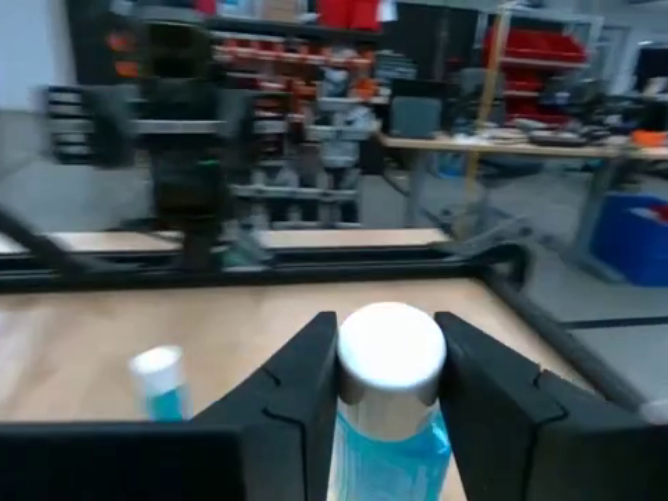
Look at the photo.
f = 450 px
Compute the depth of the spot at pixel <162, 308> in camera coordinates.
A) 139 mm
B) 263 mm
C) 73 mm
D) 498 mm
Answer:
D
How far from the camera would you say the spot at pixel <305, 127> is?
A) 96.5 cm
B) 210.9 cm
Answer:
B
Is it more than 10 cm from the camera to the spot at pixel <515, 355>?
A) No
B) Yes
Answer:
A
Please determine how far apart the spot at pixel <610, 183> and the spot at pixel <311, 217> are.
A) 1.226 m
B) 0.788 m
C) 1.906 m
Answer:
C
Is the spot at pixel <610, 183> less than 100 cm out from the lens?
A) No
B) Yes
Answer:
A
